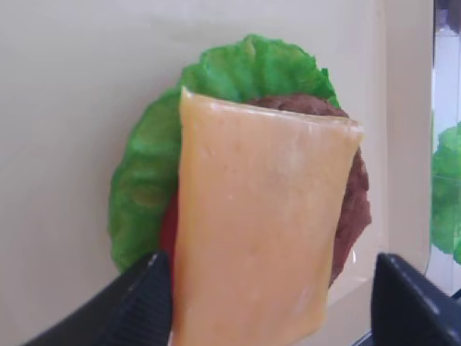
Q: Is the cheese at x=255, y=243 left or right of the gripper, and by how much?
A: left 5 millimetres
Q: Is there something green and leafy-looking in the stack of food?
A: Yes, there is
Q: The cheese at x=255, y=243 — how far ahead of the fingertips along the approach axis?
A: approx. 12 millimetres
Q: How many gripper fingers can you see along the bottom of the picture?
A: Two gripper fingers are visible.
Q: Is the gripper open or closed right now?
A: Open
